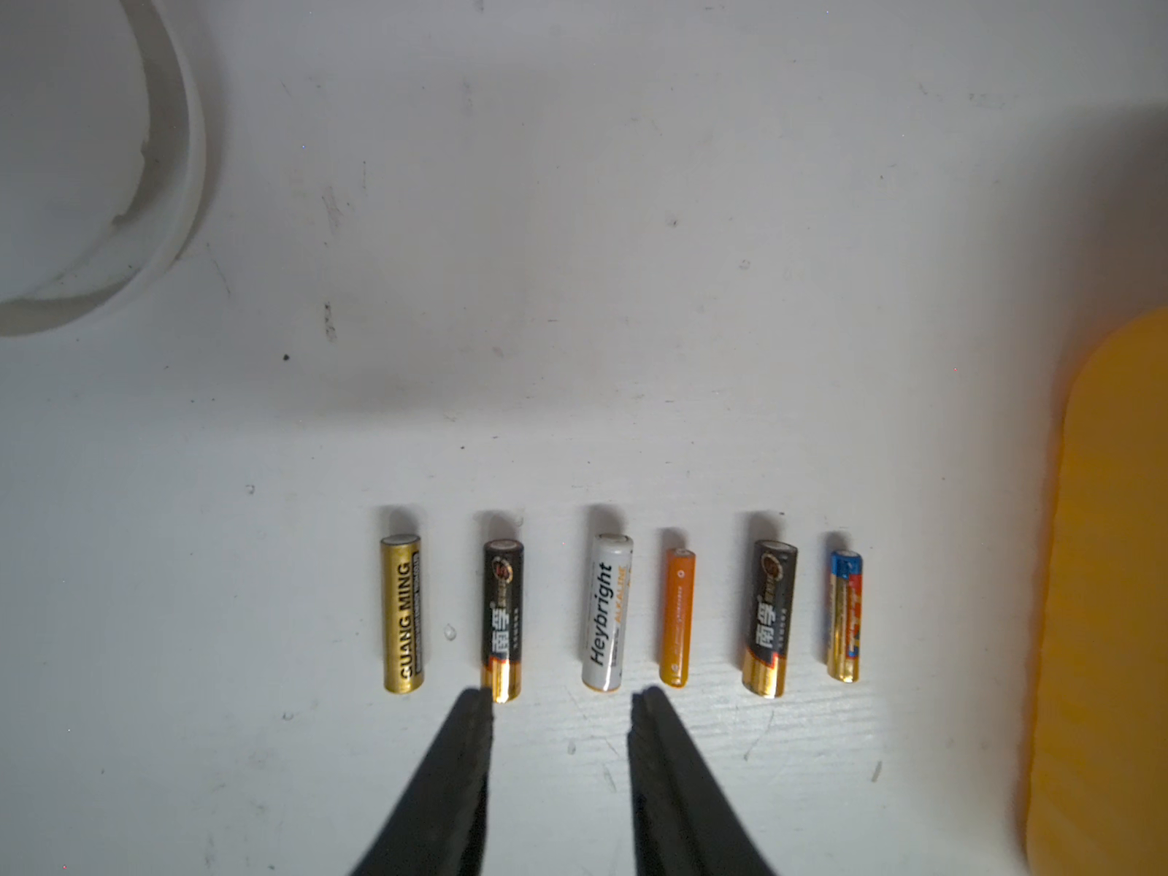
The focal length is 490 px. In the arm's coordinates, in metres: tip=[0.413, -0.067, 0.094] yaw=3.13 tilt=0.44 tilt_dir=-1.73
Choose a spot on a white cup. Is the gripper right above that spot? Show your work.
White cup: pixel (158, 190)
Where the gripper would land: (551, 571)
Offset right in the image ≈ -0.117 m
Offset up in the image ≈ 0.117 m
Image right, in the arm's axes = (cos(yaw), sin(yaw)) = (cos(3.13), sin(3.13)) = (-1.000, 0.012)
Image up, in the arm's axes = (-sin(yaw), cos(yaw)) = (-0.012, -1.000)
Move = offset right × image right + offset up × image up = -0.117 × (-1.000, 0.012) + 0.117 × (-0.012, -1.000) = (0.116, -0.118) m
Target = tip + move = (0.413, -0.067) + (0.116, -0.118) = (0.529, -0.185) m
Distance to move = √(0.116² + (-0.118)²) = 0.165 m
Lined up (within 0.02 m)? 0.165 ≥ 0.02, so no
